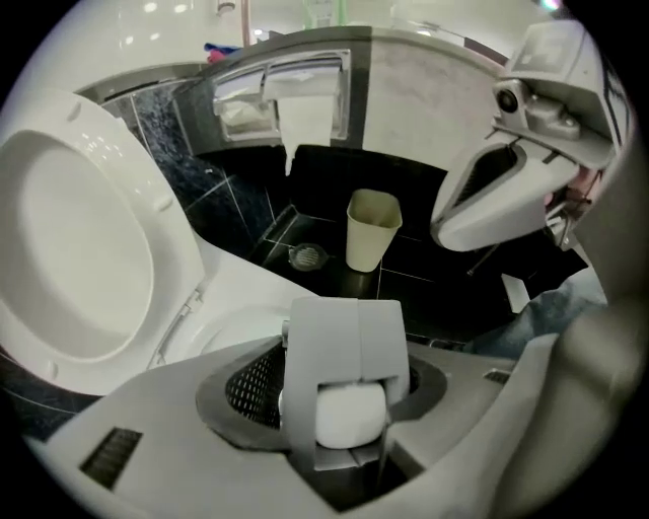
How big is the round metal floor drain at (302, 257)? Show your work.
Physical span ≈ 21.4 cm
Edge pixels: (288, 257), (328, 257)
Apparent span = 328 − 288 = 40 px
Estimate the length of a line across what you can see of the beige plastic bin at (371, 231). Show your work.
Physical span ≈ 18.2 cm
Edge pixels: (347, 230), (397, 232)
Apparent span = √((397 − 347)² + (232 − 230)²) = 50 px
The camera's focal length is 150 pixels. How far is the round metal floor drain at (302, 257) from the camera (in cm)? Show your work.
Depth = focal length × physical span ÷ apparent span = 150 × 21.4 ÷ 40 = 80.2 cm
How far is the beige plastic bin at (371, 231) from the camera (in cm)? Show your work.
Depth = focal length × physical span ÷ apparent span = 150 × 18.2 ÷ 50 = 54.6 cm
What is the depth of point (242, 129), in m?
0.273
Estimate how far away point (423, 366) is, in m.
0.059
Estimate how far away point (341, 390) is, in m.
0.061
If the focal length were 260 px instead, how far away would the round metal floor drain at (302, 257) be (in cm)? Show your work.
Depth = focal length × physical span ÷ apparent span = 260 × 21.4 ÷ 40 = 139.1 cm
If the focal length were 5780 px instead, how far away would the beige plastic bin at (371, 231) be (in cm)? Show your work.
Depth = focal length × physical span ÷ apparent span = 5780 × 18.2 ÷ 50 = 2103.9 cm
